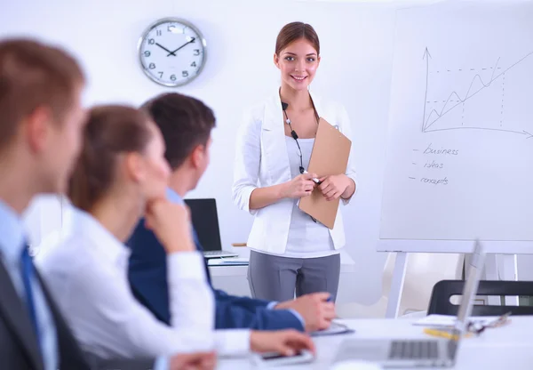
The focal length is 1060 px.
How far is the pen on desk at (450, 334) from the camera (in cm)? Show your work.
Edges: (423, 330), (470, 336)
True span: about 12.5 cm
Apparent span = sqrt((470 - 423)^2 + (336 - 330)^2) = 47 px
Distance = focal length * true span / apparent span = 1060 * 12.5 / 47 = 281.9 cm
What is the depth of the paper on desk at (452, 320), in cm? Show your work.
Edges: (416, 320), (495, 320)
True span: about 21.3 cm
Apparent span = 495 - 416 = 79 px
Distance = focal length * true span / apparent span = 1060 * 21.3 / 79 = 285.8 cm
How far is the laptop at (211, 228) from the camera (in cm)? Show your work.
Edges: (197, 198), (221, 258)
True span: about 28.0 cm
Apparent span = sqrt((221 - 197)^2 + (258 - 198)^2) = 65 px
Distance = focal length * true span / apparent span = 1060 * 28.0 / 65 = 456.6 cm
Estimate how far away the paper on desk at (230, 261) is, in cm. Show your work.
Edges: (207, 262), (248, 261)
True span: about 16.3 cm
Apparent span = sqrt((248 - 207)^2 + (262 - 261)^2) = 41 px
Distance = focal length * true span / apparent span = 1060 * 16.3 / 41 = 421.4 cm
